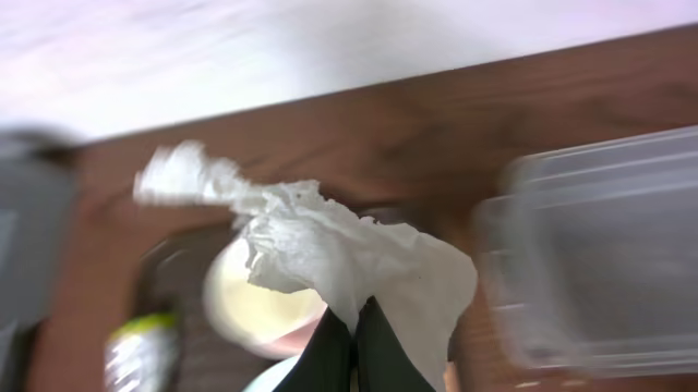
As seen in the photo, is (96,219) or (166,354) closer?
(166,354)

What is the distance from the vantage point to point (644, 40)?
0.36 m

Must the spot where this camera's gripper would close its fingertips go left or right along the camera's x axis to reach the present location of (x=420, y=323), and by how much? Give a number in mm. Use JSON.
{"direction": "right", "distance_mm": 21}

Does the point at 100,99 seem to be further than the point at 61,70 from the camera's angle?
Yes

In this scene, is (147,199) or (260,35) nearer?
(260,35)

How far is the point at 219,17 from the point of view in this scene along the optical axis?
11.77 inches

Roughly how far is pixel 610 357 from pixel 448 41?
1.003 feet

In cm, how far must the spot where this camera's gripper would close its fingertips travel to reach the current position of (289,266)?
2.2

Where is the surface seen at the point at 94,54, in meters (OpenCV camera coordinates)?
(-0.231, -0.128, 0.321)

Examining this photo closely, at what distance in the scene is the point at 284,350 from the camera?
0.26m

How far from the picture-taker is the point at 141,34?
1.005 ft

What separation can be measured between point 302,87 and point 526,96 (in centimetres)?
23.5

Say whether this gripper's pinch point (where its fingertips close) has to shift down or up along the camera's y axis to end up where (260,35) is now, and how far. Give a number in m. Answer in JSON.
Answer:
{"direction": "up", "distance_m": 0.180}

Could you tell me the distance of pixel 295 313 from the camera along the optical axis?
0.24 m

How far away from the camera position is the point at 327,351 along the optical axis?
0.209ft

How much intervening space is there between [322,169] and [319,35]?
12.9cm

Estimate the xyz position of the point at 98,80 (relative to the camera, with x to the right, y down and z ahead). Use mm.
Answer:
(-246, -114, 349)

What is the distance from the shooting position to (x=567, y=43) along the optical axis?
367 mm

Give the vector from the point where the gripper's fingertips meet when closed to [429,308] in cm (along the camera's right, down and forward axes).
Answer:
(2.3, -0.3, 0.4)

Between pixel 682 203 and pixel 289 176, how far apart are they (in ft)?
1.14

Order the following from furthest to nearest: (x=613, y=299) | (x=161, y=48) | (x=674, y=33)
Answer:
1. (x=674, y=33)
2. (x=161, y=48)
3. (x=613, y=299)

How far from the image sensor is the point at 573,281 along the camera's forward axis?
290 mm

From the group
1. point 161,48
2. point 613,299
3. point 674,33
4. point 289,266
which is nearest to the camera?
point 289,266

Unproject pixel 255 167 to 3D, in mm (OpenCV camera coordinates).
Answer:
(-98, -30, 385)

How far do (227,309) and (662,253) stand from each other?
13.46 inches

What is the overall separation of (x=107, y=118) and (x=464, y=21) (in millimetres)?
400

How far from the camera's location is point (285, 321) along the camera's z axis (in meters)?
0.23
